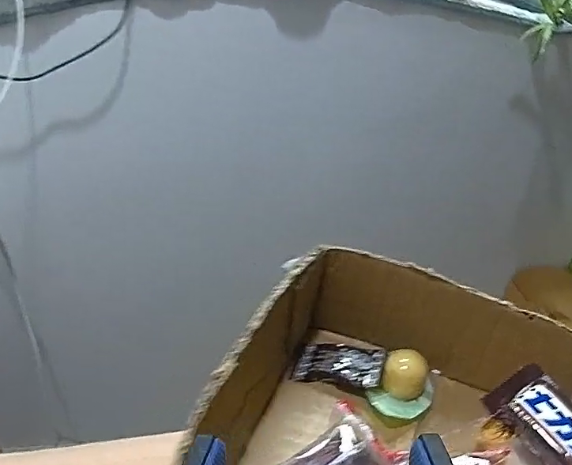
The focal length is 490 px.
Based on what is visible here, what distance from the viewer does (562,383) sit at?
0.24m

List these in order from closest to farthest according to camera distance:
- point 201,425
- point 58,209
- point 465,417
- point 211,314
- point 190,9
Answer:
point 201,425, point 465,417, point 190,9, point 58,209, point 211,314

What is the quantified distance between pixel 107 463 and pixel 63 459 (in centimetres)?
2.3

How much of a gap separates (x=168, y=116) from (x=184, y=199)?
10.9cm

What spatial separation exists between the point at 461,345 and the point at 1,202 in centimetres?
53.2

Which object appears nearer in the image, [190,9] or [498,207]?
[190,9]

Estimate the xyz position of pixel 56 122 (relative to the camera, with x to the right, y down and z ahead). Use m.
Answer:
(-0.255, -0.131, 0.494)

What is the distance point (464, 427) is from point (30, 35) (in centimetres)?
52.3

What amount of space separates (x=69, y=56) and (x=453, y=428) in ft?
1.60

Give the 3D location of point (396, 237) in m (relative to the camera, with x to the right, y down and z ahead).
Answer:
(0.161, 0.005, 0.702)

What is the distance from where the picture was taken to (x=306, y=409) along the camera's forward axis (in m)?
0.24

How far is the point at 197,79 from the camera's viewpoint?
0.51 metres

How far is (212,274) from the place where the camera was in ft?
2.17

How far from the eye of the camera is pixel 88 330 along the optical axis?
663 millimetres

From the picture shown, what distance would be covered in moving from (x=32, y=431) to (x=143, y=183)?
1.794 ft

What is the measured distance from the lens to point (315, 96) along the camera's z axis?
1.814 feet

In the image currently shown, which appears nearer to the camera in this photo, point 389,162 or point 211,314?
point 389,162

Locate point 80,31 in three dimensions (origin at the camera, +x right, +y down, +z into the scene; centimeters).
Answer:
(-21.3, -21.7, 44.6)

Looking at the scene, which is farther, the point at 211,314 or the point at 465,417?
the point at 211,314

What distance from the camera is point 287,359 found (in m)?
0.26

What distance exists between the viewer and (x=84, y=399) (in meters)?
0.74

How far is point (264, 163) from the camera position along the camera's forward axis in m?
0.59

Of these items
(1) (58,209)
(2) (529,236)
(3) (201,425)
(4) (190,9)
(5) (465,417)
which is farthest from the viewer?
(2) (529,236)
